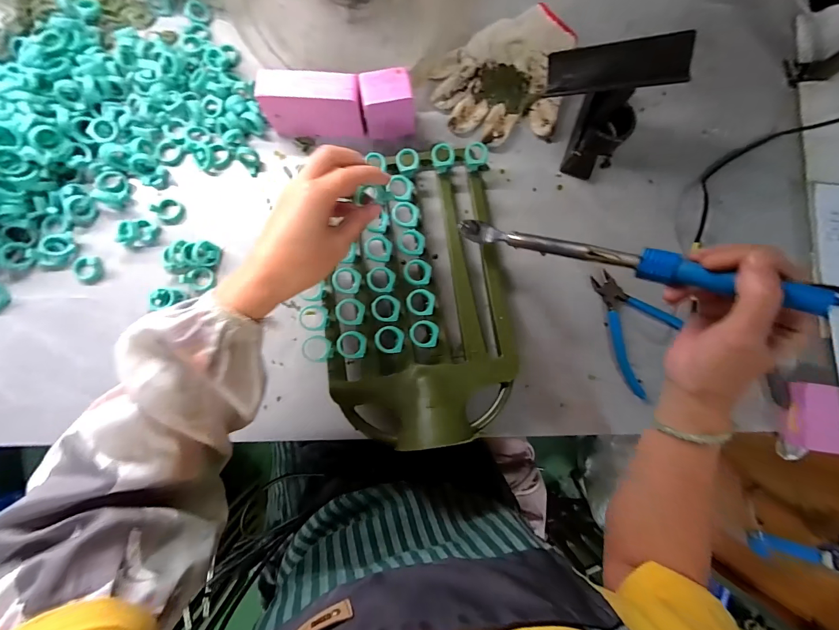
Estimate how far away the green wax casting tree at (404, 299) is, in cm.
39.4
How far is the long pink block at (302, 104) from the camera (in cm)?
41.4
